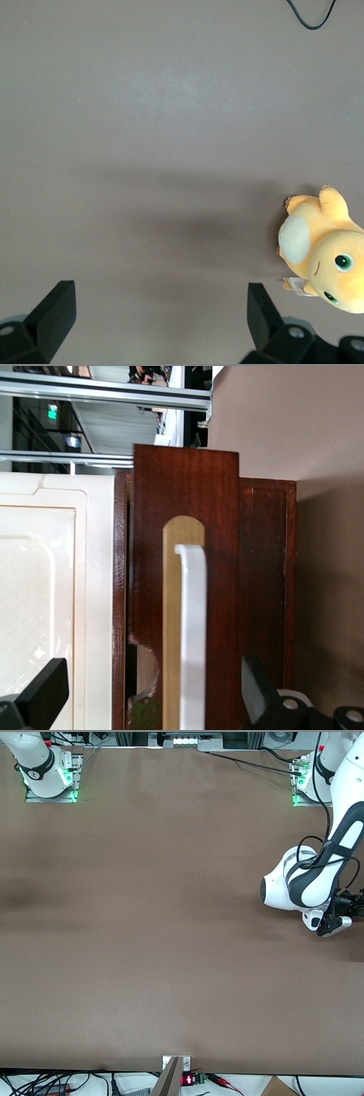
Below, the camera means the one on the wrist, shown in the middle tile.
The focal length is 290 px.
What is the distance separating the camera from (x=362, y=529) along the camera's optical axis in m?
0.239

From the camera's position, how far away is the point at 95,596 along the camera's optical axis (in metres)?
0.311

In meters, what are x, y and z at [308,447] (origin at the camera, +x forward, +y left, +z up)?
(0.315, -0.134, 0.107)

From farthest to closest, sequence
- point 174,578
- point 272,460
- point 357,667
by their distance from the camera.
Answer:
point 272,460 > point 357,667 > point 174,578

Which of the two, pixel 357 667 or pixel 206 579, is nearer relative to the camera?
pixel 206 579

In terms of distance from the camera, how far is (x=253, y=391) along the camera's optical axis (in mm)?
465

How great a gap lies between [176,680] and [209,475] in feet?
0.468

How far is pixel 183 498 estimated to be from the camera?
0.209 metres

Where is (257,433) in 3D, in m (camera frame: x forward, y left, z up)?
(0.451, -0.114, 0.173)

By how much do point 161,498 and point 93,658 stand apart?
0.203 metres

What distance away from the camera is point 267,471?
414 millimetres

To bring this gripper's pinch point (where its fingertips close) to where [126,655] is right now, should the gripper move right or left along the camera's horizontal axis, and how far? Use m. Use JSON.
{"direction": "left", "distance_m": 0.044}

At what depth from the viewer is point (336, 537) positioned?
270mm

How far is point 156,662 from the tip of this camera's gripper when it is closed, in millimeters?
53

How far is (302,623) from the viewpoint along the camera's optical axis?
323mm

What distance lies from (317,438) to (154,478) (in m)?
0.193

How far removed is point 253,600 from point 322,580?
77 millimetres

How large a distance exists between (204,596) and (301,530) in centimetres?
20.1

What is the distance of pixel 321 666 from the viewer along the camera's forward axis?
0.950 feet

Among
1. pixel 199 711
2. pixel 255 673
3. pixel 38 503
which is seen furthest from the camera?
pixel 38 503

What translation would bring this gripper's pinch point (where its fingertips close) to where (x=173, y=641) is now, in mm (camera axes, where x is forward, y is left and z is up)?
(33, -10, -8)

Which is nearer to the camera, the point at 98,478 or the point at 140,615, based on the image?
the point at 140,615

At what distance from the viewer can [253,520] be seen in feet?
1.097

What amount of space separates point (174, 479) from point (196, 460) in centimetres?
2.1

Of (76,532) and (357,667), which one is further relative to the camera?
(76,532)

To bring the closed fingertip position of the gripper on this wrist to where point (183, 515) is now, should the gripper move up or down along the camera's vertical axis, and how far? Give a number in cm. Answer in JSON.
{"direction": "up", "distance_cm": 7.7}

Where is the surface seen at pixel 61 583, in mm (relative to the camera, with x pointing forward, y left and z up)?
(306, 127, -38)
